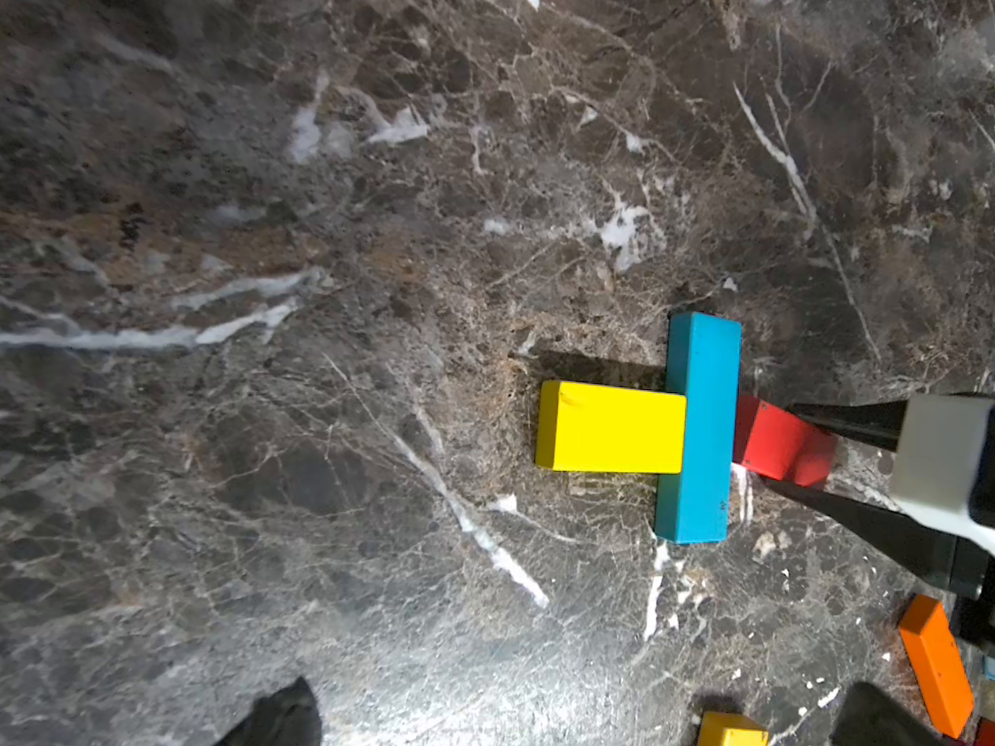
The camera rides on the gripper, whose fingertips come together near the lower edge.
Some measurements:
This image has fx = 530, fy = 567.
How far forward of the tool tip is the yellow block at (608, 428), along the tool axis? 11.1 centimetres
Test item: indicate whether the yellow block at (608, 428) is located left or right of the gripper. right
